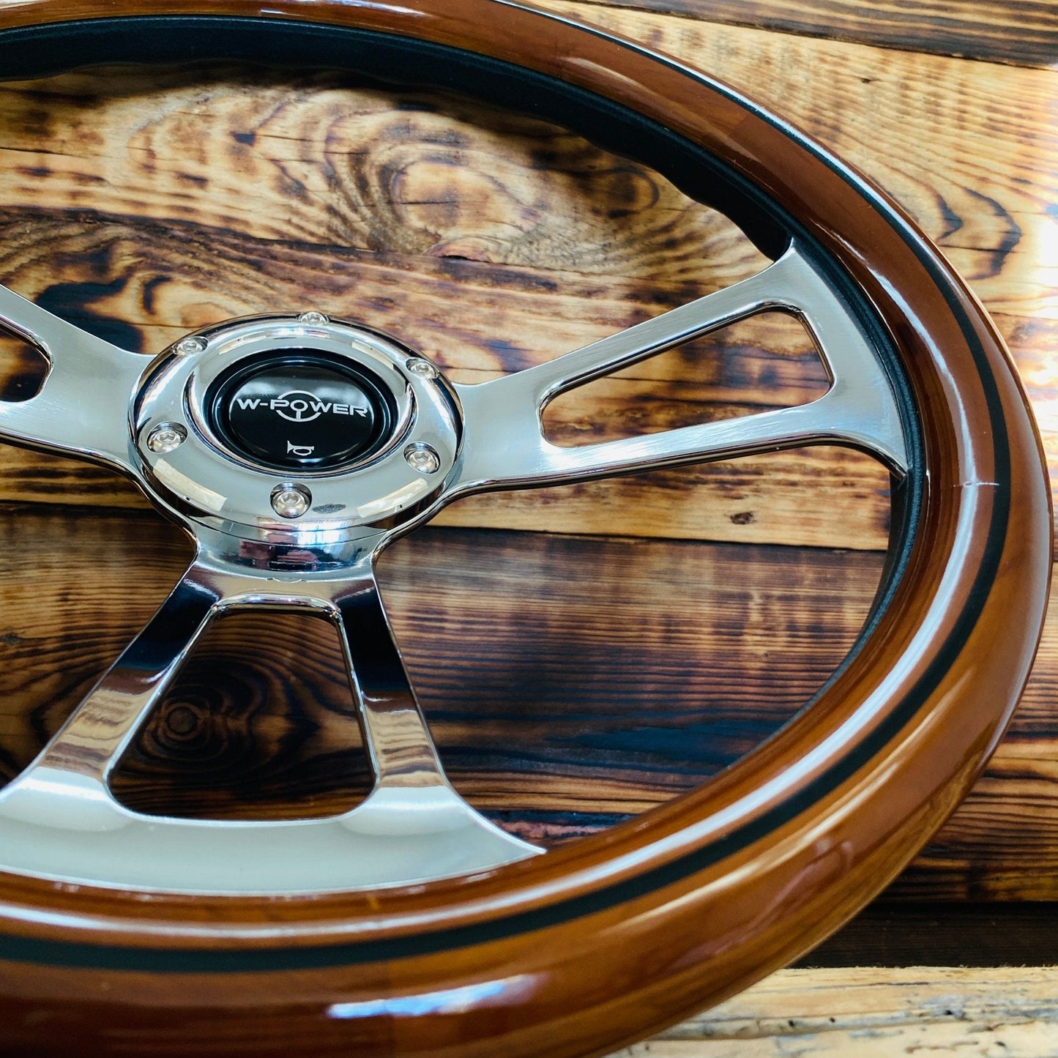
Input: Camera distance of the polished chrome spoke near (817, 421)?
Output: 16.2 inches
Input: In this picture, how far from the camera is the triangular spoke cutout near (695, 383)?
Output: 19.8 inches
Input: What's the distance to the black horn button cap from the camera position?
Output: 16.2 inches
Input: What's the camera depth reading for the chrome center hub?
Output: 16.0 inches
